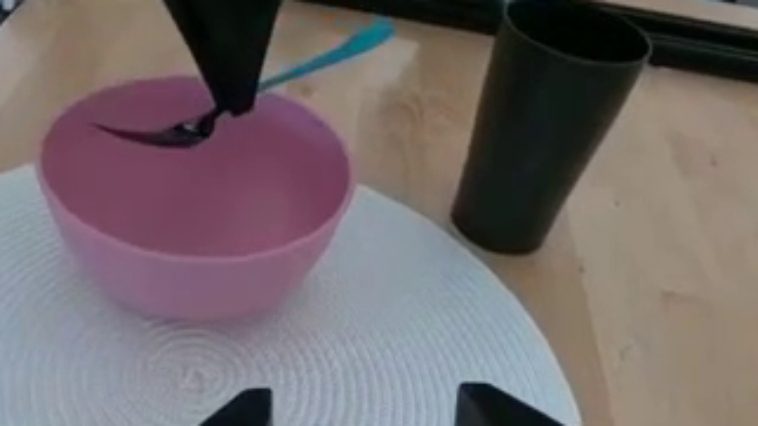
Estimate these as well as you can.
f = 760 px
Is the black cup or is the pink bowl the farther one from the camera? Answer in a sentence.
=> Measured from the camera, the farther of the black cup and the pink bowl is the pink bowl.
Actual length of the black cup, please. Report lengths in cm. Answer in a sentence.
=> Along its longest axis, the black cup measures 14.2 cm.
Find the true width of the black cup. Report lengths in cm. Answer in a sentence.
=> The span of the black cup from edge to edge is 6.5 cm.
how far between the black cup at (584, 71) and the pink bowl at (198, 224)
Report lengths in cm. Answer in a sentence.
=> From the black cup at (584, 71) to the pink bowl at (198, 224) it is 21.1 cm.
